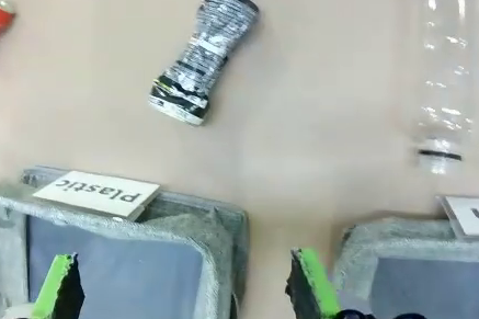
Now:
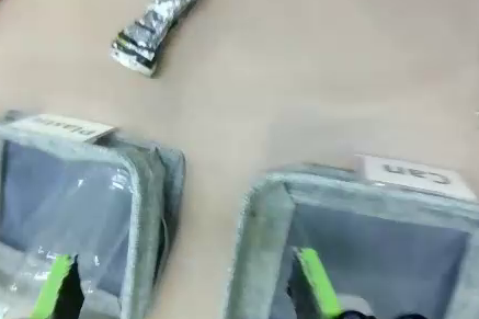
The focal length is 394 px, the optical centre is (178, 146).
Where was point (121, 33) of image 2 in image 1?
[162, 76]
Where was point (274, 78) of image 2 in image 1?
[345, 118]
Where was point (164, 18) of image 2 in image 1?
[215, 55]
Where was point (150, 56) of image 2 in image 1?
[202, 103]
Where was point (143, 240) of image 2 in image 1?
out of view
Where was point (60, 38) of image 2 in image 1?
[80, 81]
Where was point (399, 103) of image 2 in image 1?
[478, 136]
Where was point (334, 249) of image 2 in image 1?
[419, 300]
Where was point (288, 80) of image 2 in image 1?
[362, 119]
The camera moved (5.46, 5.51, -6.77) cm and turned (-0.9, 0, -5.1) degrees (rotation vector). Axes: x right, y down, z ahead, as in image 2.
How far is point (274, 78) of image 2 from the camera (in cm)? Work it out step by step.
In image 1: (345, 118)
Lens distortion: too large to triangulate
Estimated depth ~ 41.2 cm
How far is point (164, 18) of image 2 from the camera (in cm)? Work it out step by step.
In image 1: (215, 55)
Lens distortion: small
Corrected for the turn = (215, 55) rotated by (0.9, 0, 5.1) degrees = (223, 52)
Parallax in x = 223 - 164 = 59 px
Pixels from centre = 223 - 178 = 45 px
Depth = (focal length * move right - pixels from centre * move ahead) / parallax = (394 * 5.46 - 45 * (-6.77)) / 59 = (2151.24 - (-304.65)) / 59 = 2455.89 / 59 = 41.6 cm
